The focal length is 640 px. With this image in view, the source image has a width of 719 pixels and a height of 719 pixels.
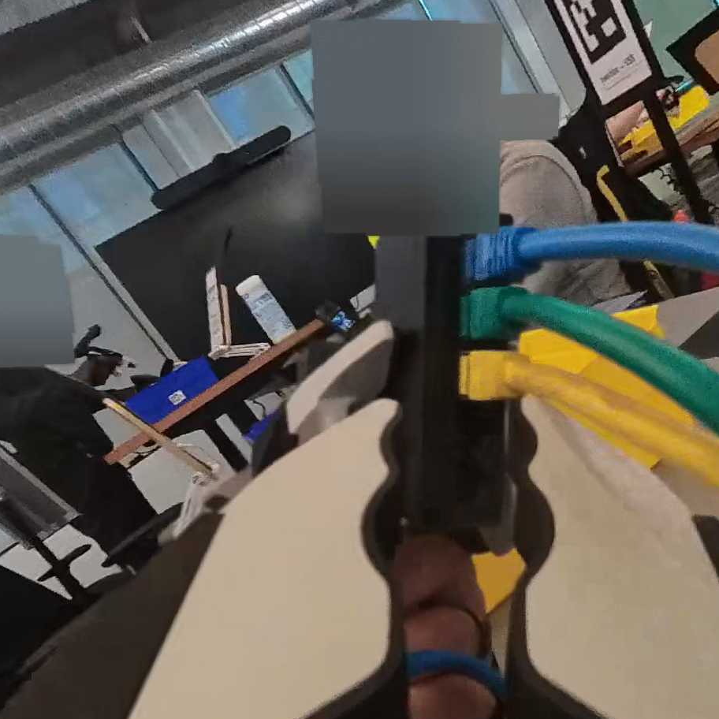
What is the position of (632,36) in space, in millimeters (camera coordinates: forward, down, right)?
(996, -480, 429)

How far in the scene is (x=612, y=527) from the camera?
0.08 m

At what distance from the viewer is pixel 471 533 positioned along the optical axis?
0.20m

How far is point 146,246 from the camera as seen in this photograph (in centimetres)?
387.1

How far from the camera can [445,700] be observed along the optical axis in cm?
19.4

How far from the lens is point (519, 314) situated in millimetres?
138

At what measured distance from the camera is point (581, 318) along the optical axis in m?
0.11

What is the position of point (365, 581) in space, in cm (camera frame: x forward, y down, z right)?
(8.0, 2.9, 0.1)

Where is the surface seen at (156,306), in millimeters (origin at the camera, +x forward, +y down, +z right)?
(3816, -231, -1053)

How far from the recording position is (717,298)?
696 mm

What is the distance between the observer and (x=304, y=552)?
86 mm

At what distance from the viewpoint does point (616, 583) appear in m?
0.07

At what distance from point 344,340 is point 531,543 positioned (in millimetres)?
216
